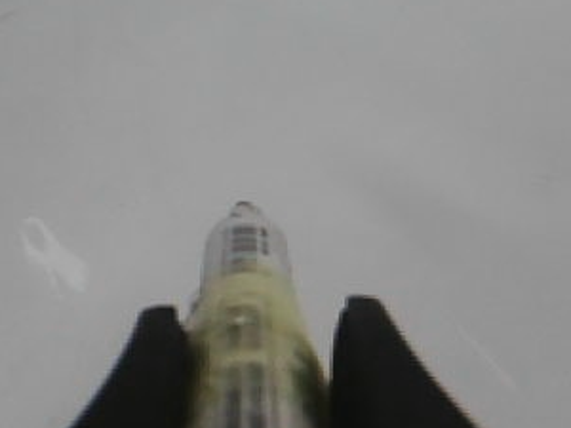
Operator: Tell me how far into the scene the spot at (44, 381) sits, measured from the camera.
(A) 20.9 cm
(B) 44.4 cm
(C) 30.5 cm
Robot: (C) 30.5 cm
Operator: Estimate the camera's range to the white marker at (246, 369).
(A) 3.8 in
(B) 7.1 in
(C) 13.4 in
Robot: (A) 3.8 in
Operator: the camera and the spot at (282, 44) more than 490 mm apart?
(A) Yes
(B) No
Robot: (B) No
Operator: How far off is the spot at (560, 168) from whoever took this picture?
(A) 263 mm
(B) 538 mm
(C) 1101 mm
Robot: (A) 263 mm
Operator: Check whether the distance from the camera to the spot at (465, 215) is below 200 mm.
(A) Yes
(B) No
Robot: (B) No
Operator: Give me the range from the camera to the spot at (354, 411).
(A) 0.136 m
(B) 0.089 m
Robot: (B) 0.089 m
